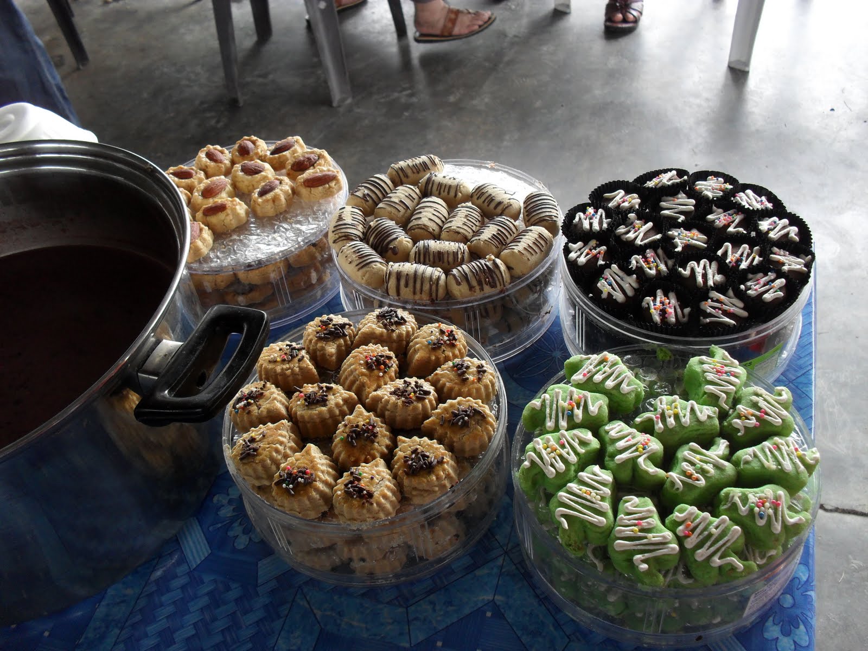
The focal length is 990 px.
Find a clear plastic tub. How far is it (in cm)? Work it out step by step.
Pixel: (404, 529)
Endpoints: (269, 544), (506, 477)
Apparent size = √((506 − 269)² + (544 − 477)²) = 246 px
Actual size ≈ 16.7 cm
Distance = focal length × actual size / apparent size = 990 × 16.7 / 246 = 67.2 cm
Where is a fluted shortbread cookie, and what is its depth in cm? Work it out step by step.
Pixel: (305, 484)
Endpoints: (292, 513), (319, 448)
Apparent size = √((319 − 292)² + (513 − 448)²) = 70 px
Actual size ≈ 4.6 cm
Distance = focal length × actual size / apparent size = 990 × 4.6 / 70 = 65.1 cm
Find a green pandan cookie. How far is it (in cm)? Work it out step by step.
Pixel: (642, 542)
Endpoints: (627, 496), (655, 586)
Apparent size = √((655 − 627)² + (586 − 496)²) = 94 px
Actual size ≈ 5.7 cm
Distance = focal length × actual size / apparent size = 990 × 5.7 / 94 = 60.0 cm
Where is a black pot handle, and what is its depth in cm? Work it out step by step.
Pixel: (199, 363)
Endpoints: (152, 423), (260, 311)
Apparent size = √((260 − 152)² + (423 − 311)²) = 156 px
Actual size ≈ 9.3 cm
Distance = focal length × actual size / apparent size = 990 × 9.3 / 156 = 59.0 cm
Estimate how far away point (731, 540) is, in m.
0.597
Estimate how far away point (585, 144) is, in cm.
162.0
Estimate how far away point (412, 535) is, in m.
0.658
